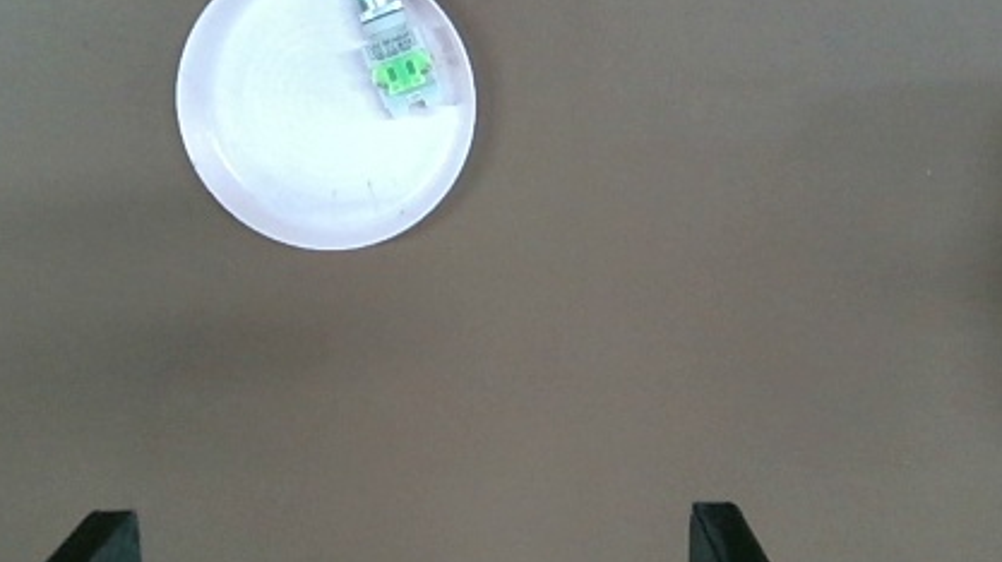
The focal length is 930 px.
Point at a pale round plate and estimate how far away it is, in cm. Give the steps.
Location: (294, 145)
Edge pixels: (176, 100), (474, 100)
Size in pixels = 474 - 176 = 298 px
Physical size ≈ 18.6 cm
Depth = focal length × physical size / size in pixels = 930 × 18.6 / 298 = 58.0 cm
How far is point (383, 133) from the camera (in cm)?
59.3
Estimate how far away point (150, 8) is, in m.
0.584
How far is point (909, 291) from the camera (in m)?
0.607
